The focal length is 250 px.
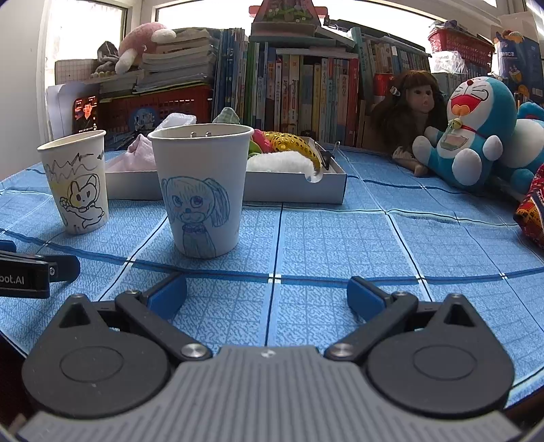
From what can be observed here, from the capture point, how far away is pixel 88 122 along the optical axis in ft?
1.73

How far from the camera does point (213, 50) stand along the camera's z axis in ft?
1.66

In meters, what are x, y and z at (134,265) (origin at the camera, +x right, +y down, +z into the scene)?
(-0.101, 0.036, 0.169)

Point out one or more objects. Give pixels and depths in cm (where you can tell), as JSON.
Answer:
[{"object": "Doraemon plush", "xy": [473, 136], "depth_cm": 31.6}, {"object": "rabbit drawing", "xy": [74, 185], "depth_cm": 17.8}, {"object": "doll", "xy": [413, 112], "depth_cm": 45.3}, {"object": "red patterned cloth", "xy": [532, 207]}, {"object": "shallow white box", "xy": [292, 185], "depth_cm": 26.0}, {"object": "blue doodle", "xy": [201, 190], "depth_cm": 15.9}]

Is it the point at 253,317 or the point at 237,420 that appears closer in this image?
the point at 237,420

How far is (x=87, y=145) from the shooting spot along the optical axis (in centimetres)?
17.4

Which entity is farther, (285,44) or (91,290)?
(285,44)

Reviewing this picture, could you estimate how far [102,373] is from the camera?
0.04m

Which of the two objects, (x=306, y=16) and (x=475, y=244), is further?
(x=306, y=16)

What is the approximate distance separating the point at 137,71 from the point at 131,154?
0.37m

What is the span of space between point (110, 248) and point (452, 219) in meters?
0.37

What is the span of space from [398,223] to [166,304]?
0.23m

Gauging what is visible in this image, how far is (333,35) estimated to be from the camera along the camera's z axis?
495 mm

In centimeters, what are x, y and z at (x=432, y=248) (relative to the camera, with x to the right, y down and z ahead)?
(15.3, 2.9, 20.1)

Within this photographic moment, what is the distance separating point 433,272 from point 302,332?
12.4 cm

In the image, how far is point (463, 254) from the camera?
0.19m

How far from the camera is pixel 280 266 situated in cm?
17.9

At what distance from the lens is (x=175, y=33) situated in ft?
1.63
